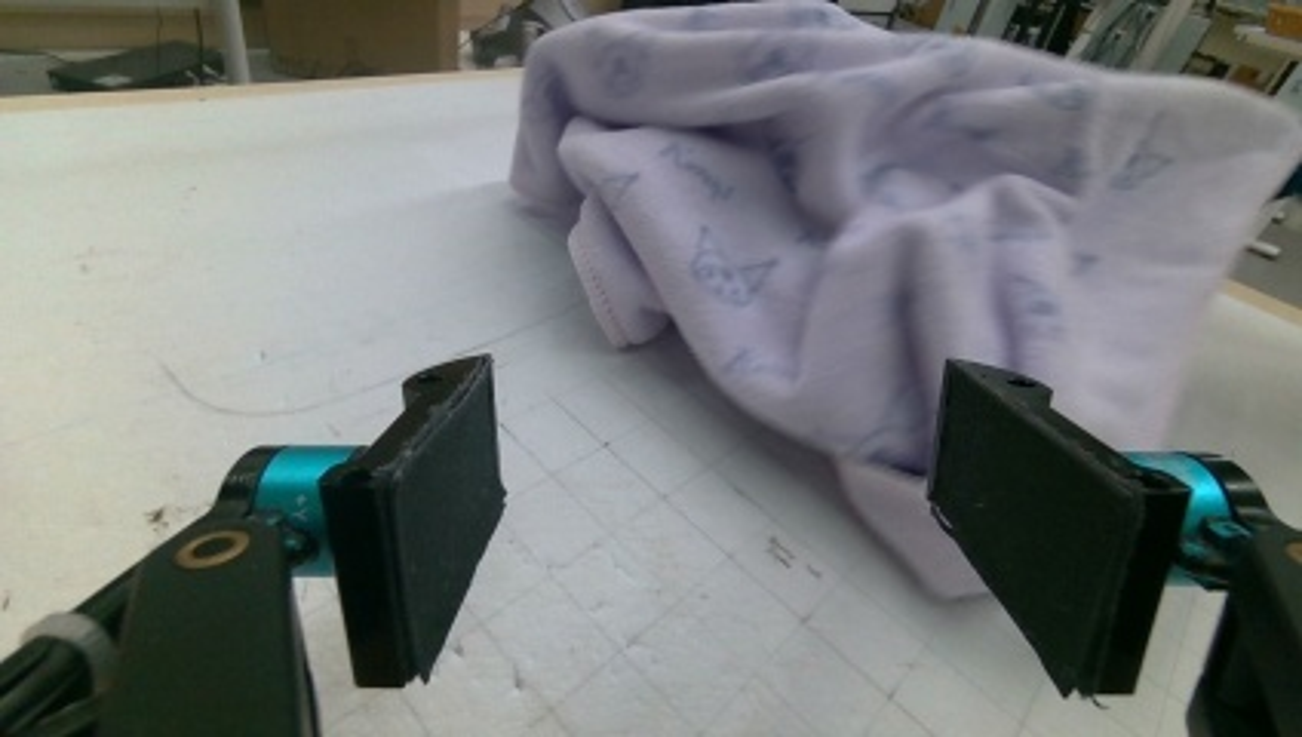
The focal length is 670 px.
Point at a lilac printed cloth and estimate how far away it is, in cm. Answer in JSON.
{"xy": [852, 194], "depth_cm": 20.3}
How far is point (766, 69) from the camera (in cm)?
21.5
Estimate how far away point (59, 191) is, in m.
0.238
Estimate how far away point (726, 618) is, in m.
0.156
